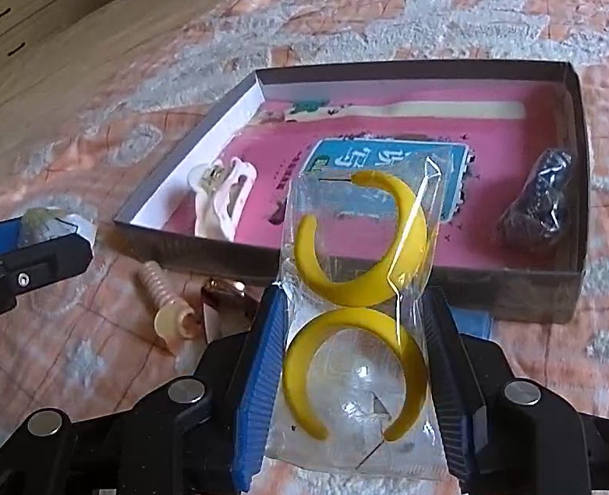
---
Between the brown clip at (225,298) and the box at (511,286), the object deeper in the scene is the brown clip.
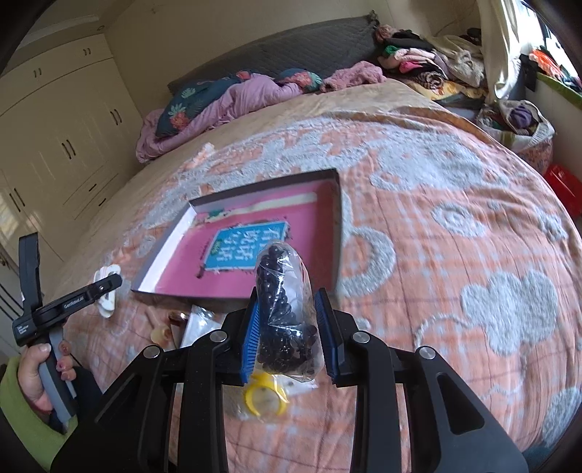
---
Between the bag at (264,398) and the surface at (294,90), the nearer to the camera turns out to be the bag at (264,398).
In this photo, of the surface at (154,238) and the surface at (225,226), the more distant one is the surface at (154,238).
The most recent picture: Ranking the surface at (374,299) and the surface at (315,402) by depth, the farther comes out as the surface at (374,299).
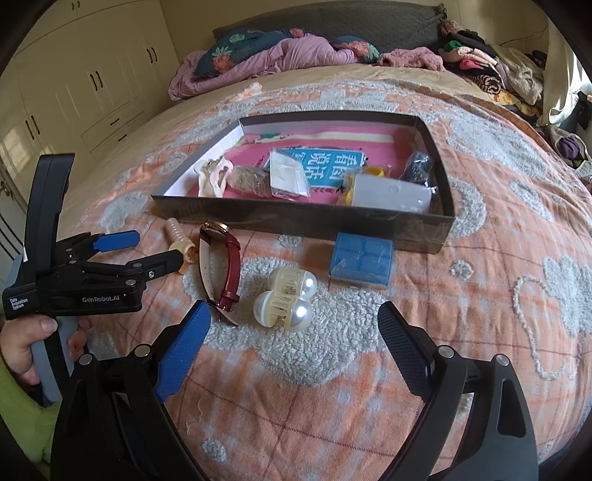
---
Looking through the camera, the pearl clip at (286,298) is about 5.4 in away.
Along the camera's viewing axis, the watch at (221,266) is 7.5 in out.
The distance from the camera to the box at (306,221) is 7.0 in.
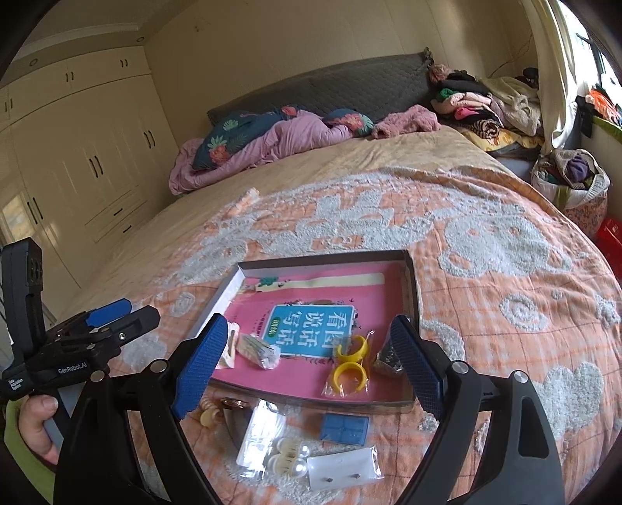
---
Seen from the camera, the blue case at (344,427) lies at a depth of 7.0 in.
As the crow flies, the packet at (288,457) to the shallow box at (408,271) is 11.0 in.
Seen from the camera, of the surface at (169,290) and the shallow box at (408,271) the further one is the surface at (169,290).
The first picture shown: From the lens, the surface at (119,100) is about 24.7 in away.
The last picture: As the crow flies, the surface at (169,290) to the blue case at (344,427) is 17.8 in.
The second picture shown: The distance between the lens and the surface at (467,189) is 10.0 in.
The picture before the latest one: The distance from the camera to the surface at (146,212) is 10.8 in.
